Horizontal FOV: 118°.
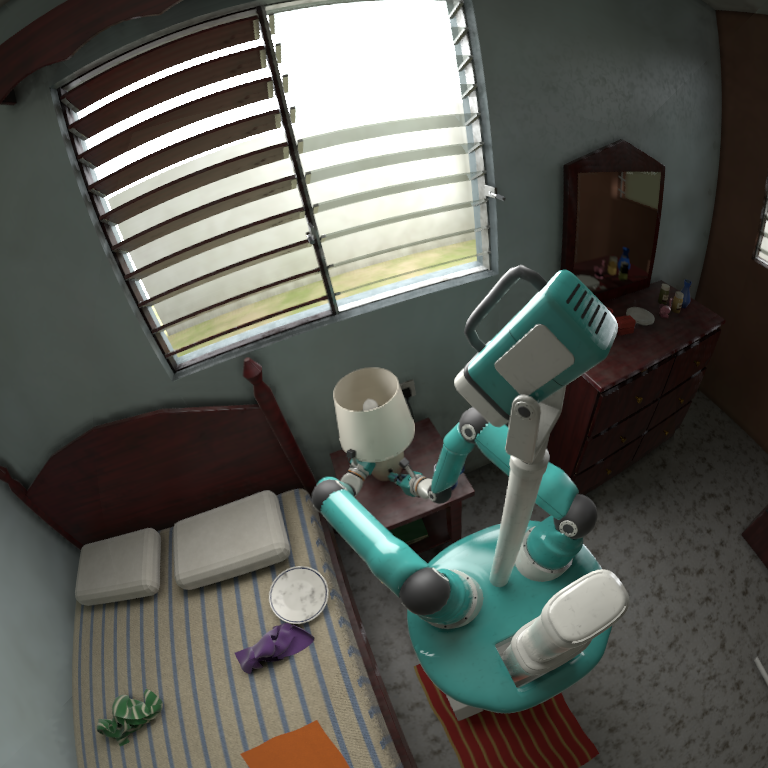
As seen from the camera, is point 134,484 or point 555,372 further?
point 134,484

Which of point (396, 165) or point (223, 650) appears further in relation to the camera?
point (396, 165)

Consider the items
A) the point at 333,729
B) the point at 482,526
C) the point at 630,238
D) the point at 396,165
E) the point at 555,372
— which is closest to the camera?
the point at 555,372

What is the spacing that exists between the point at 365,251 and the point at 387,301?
3.584 meters

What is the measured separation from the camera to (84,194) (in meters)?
0.711

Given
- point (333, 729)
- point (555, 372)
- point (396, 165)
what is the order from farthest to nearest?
point (396, 165) → point (333, 729) → point (555, 372)

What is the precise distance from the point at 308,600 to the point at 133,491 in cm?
86.4

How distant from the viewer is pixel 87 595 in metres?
1.045

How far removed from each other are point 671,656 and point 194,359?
2.362m

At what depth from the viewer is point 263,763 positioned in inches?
26.03

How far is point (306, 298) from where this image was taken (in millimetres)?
4252

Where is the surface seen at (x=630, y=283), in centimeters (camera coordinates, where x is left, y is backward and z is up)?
(-122.9, -152.5, 50.1)

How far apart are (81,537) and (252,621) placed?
1.095 meters

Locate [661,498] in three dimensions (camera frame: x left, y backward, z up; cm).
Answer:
(-154.2, -159.6, -63.6)

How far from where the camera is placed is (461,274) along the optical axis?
1335 mm

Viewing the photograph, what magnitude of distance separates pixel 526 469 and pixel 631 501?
5.611ft

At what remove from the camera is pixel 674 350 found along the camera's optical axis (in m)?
1.215

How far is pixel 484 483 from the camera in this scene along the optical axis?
1951 mm

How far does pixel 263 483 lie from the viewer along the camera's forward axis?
1.480 m

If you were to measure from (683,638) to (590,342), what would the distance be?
6.017 feet

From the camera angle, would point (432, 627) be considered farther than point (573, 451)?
No

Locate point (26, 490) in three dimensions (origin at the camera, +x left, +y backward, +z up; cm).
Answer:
(163.9, -109.1, -48.8)

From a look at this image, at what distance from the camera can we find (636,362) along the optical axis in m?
1.202
